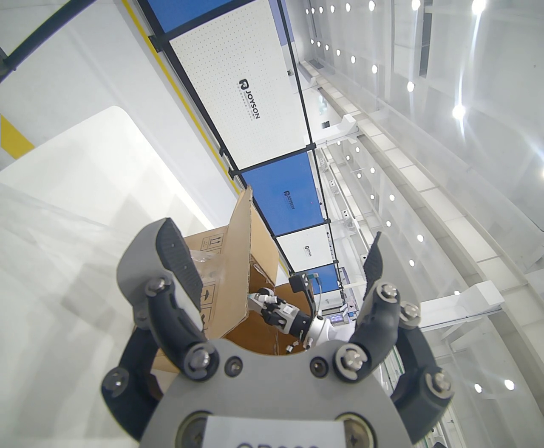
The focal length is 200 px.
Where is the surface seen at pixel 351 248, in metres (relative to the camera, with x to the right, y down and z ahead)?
(2.423, 0.776, 6.485)

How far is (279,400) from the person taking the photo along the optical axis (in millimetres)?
53

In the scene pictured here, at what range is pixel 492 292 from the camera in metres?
3.30

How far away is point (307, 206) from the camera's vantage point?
3.15 meters

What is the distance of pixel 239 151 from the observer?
98.24 inches

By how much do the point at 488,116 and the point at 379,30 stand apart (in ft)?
11.48

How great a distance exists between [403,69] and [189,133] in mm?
5410

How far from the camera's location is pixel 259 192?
295.0 cm

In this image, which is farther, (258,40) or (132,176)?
(258,40)

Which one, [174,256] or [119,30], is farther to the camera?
[119,30]

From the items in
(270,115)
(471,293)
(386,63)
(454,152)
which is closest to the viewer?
(270,115)

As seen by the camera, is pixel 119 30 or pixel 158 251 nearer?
pixel 158 251

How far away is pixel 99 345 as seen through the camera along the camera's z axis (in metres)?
0.28

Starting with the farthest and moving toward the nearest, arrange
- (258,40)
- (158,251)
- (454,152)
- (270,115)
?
1. (454,152)
2. (270,115)
3. (258,40)
4. (158,251)

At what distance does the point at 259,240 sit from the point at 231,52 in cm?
209.9

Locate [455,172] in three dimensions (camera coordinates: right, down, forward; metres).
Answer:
(3.945, -1.142, 4.267)

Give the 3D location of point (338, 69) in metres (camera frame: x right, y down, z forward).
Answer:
(2.296, -5.723, 7.262)

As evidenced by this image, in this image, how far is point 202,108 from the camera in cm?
213.4

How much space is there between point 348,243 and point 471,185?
3.39m

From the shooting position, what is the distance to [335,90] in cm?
727.8

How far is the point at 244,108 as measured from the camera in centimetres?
214.3

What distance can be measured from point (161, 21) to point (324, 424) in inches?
103.68

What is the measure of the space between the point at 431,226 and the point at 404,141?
2.45 meters
